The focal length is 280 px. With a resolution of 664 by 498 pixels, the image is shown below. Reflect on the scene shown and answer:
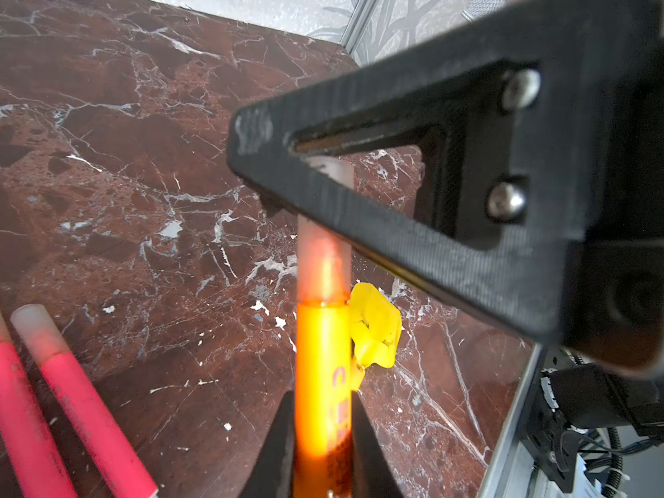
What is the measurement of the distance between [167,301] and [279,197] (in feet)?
0.639

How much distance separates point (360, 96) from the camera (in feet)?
0.212

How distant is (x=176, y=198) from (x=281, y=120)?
24.1cm

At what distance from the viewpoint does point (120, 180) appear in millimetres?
245

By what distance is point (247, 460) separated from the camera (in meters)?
0.189

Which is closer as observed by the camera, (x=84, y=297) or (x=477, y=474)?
(x=84, y=297)

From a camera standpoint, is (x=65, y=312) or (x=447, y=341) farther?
(x=447, y=341)

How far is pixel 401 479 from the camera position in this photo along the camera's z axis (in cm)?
23.5

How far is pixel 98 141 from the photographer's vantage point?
0.831 ft

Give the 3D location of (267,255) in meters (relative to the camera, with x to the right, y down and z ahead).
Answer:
(-0.066, 0.006, 0.281)

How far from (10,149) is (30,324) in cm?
14.9

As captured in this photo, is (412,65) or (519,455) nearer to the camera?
(412,65)

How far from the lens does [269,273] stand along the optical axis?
272 millimetres

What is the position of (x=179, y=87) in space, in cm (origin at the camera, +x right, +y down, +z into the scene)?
(-19.0, -18.8, 34.2)

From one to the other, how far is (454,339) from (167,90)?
451mm

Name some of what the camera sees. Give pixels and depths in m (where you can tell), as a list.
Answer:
- pale pen cap [323,258]
- orange pen [321,345]: 0.069 m

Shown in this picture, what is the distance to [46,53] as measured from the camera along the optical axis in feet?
0.895

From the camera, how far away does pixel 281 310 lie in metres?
0.258
